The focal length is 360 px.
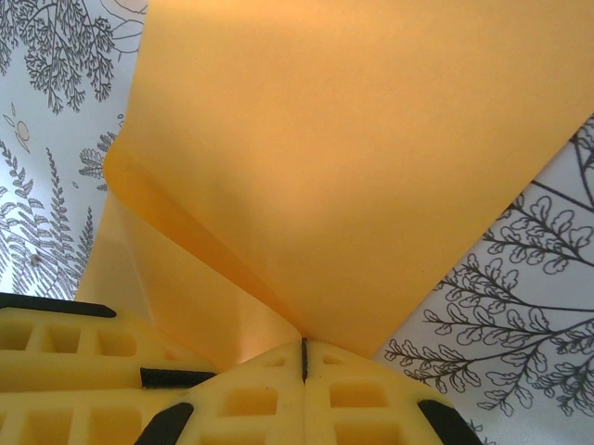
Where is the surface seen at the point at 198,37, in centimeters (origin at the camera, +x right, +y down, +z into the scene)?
(-2.4, -4.4, 8.6)

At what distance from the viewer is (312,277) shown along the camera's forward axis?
88 mm

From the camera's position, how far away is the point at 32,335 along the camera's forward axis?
8.7 centimetres

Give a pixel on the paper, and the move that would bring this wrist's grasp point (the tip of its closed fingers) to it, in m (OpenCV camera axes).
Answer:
(353, 158), offset (0.010, -0.049, -0.018)

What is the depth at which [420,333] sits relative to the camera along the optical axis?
7.9cm

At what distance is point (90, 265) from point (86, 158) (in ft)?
0.137

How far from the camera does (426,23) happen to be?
2.45 inches

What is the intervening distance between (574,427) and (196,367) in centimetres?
8.6

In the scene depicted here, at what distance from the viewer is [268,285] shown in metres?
0.095

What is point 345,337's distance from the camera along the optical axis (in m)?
0.088

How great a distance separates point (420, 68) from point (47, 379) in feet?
0.329

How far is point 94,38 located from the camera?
0.342 feet

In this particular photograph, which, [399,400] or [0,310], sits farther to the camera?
[0,310]

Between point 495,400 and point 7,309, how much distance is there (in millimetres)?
117

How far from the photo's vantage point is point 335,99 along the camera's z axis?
0.074 metres

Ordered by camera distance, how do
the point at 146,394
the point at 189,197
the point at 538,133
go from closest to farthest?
1. the point at 538,133
2. the point at 146,394
3. the point at 189,197

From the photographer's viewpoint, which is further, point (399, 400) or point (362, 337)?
point (362, 337)

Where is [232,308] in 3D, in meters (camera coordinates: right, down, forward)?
(-0.019, 0.024, 0.102)
